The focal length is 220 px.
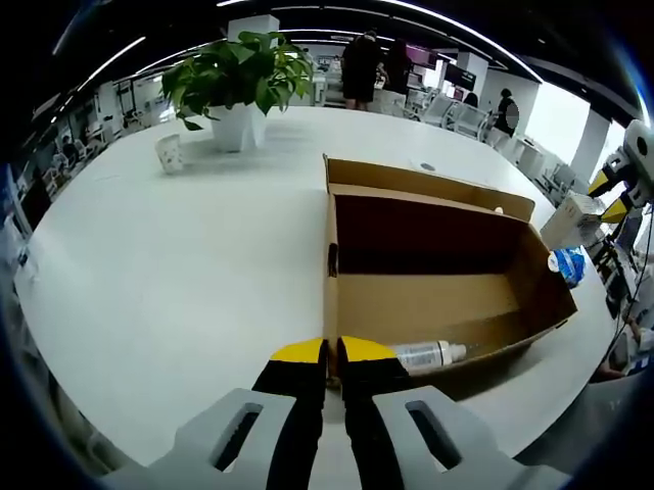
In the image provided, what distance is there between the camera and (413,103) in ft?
10.234

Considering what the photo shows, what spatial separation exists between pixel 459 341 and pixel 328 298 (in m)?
0.170

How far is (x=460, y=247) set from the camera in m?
0.248

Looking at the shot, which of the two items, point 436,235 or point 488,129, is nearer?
point 436,235

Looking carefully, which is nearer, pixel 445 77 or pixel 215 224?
pixel 215 224

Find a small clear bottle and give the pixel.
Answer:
(429,354)

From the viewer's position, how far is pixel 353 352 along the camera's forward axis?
0.088m

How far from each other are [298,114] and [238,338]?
2.685ft

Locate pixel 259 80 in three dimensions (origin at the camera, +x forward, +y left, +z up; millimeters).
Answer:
(292, 138, 297)

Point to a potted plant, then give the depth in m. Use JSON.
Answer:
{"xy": [240, 77], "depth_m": 0.293}

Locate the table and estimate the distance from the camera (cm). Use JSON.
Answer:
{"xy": [184, 286], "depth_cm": 20.8}

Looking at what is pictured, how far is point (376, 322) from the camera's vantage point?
205 millimetres

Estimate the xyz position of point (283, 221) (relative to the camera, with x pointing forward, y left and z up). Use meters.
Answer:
(0.298, 0.073, 0.032)

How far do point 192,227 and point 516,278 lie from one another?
19.58 inches

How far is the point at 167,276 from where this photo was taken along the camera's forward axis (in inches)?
8.37

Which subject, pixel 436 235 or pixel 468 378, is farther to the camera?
pixel 436 235

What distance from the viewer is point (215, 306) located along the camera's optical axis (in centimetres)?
19.8

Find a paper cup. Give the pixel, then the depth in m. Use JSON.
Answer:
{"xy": [170, 153], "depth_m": 0.347}

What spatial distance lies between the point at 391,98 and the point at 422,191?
2616 mm

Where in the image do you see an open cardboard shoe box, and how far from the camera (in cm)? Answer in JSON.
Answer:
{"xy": [439, 296], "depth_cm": 23.1}

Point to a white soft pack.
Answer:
[572,219]

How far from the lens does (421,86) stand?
2498 millimetres

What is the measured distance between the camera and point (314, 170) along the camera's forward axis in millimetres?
408
